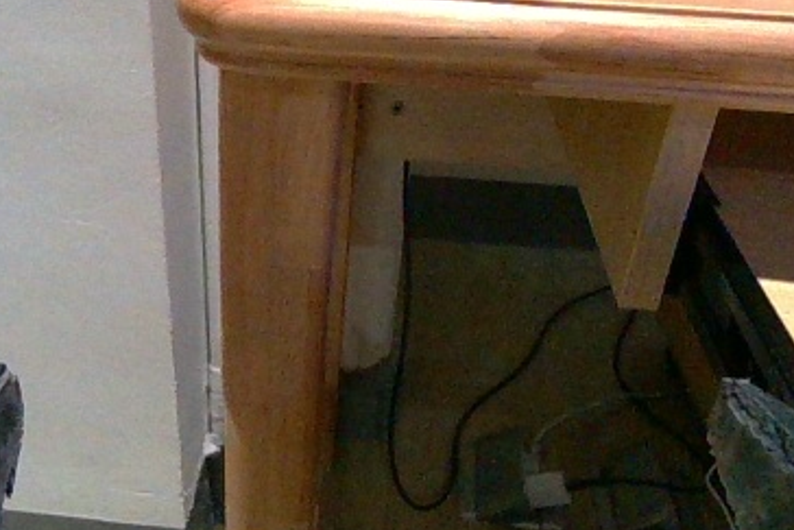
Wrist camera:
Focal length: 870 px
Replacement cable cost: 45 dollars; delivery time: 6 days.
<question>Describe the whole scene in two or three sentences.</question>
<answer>A wooden piece of furniture with a rounded top edge and a thick leg stands beside a pale wall or panel. In the shadowy space beneath it, cables trail across the floor near a small light-coloured plug or adapter. Parts of what look like gripper fingers show at the left and right edges.</answer>
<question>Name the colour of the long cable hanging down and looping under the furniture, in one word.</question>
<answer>Black</answer>
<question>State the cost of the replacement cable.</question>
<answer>45 dollars</answer>
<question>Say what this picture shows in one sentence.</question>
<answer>It shows the corner of a wooden desk or table with cables lying in the shadows underneath.</answer>
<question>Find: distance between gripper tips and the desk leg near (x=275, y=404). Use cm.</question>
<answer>25.3cm</answer>
